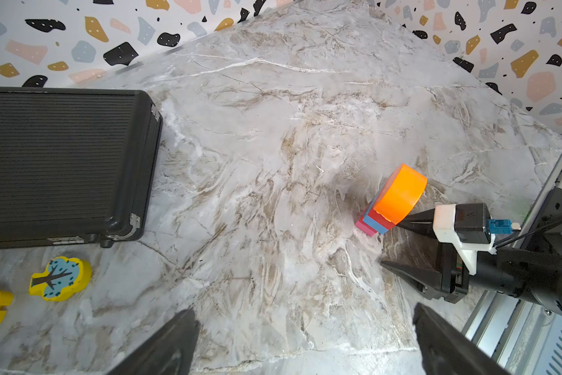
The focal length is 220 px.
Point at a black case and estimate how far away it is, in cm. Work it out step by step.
Pixel: (77, 140)
Endpoints: (78, 89), (78, 243)
Apparent size = 243 - 89 = 154 px
Actual size ≈ 20.7 cm
Depth = focal length · actual size / apparent size = 220 · 20.7 / 154 = 29.6 cm
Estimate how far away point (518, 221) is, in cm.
39.5
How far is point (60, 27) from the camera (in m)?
0.370
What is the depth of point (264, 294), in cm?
30.0
